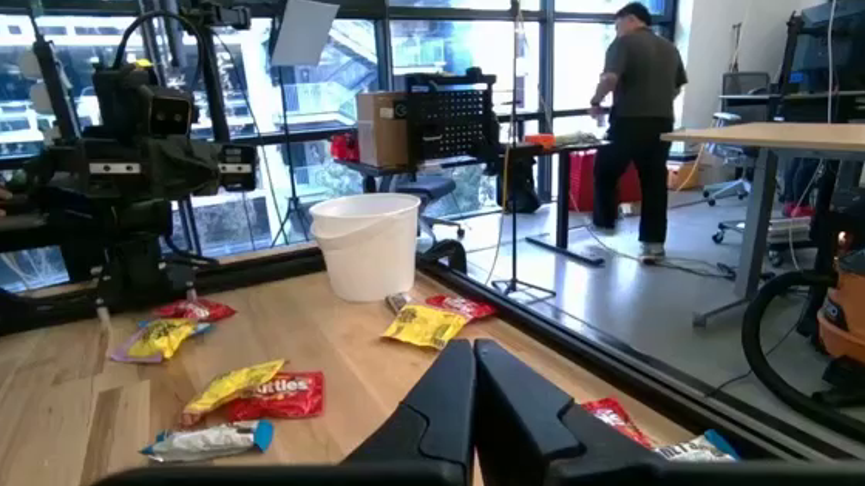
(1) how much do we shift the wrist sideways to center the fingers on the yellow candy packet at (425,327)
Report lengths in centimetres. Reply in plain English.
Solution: Something like 1.6 centimeters left.
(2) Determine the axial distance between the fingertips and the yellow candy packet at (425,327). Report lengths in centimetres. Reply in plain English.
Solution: Still 38.9 centimeters.
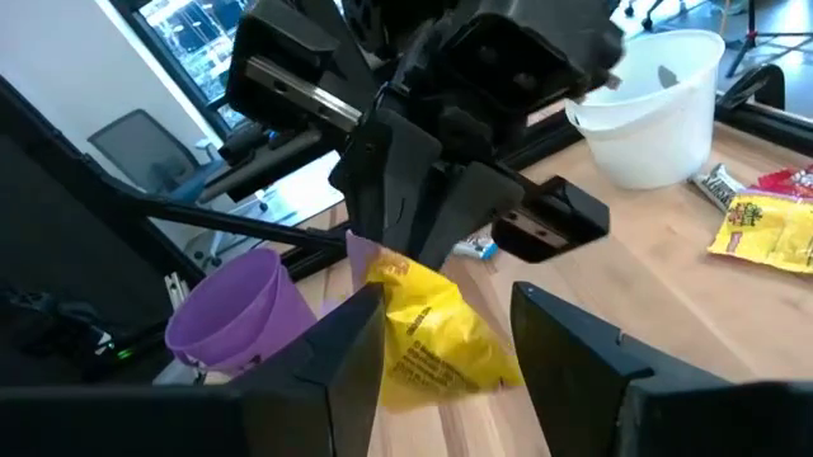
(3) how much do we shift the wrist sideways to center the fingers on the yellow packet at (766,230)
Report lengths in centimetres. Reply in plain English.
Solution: Something like 27.7 centimeters right.
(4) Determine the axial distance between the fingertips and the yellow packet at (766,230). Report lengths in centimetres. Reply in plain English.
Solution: Still 21.8 centimeters.
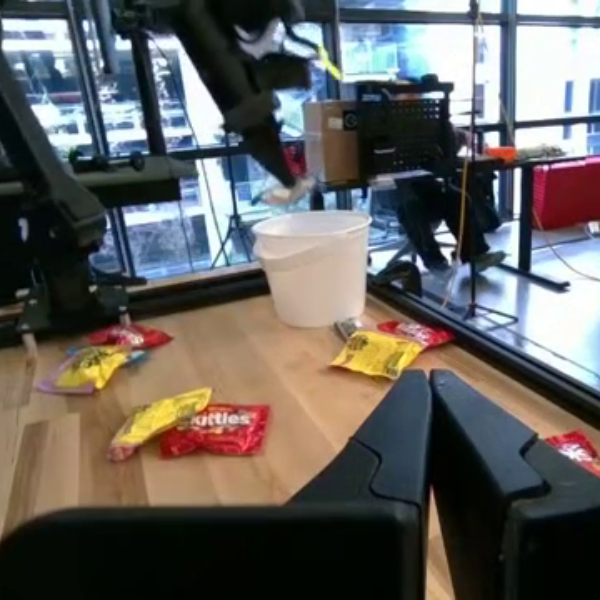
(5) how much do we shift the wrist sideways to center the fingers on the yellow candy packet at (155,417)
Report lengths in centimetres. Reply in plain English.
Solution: Something like 19.8 centimeters left.
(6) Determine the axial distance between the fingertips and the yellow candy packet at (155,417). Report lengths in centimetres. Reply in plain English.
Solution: Still 28.7 centimeters.
